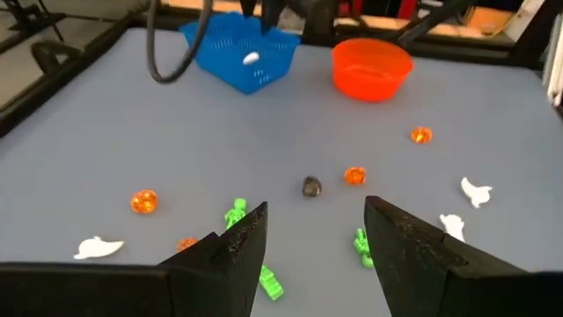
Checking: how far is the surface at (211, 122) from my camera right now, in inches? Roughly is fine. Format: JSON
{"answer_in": 15}

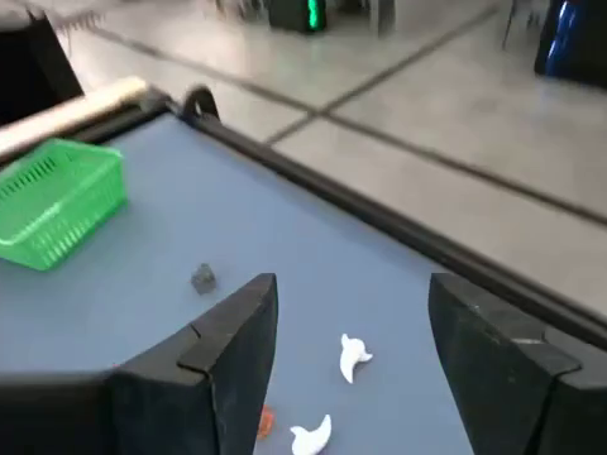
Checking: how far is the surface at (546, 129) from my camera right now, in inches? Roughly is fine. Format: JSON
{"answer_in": 71}

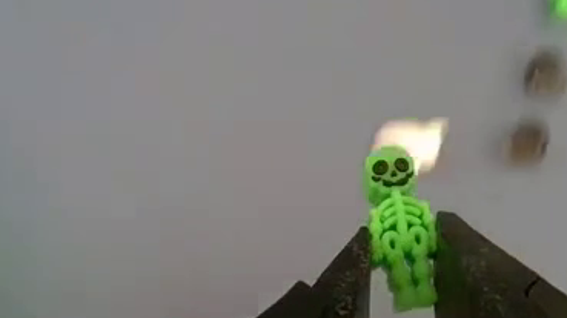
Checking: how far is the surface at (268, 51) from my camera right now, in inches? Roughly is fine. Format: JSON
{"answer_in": 10}

